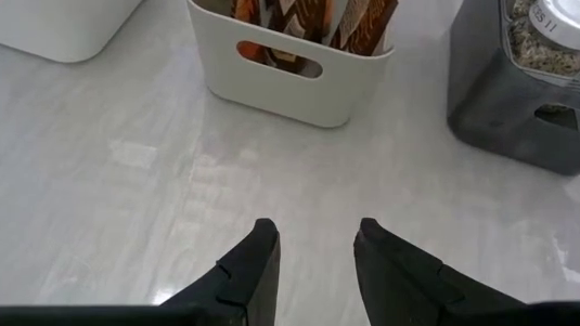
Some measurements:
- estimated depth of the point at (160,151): 25.4 cm
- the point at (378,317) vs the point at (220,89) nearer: the point at (378,317)
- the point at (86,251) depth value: 21.0 cm
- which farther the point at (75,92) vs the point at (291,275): the point at (75,92)
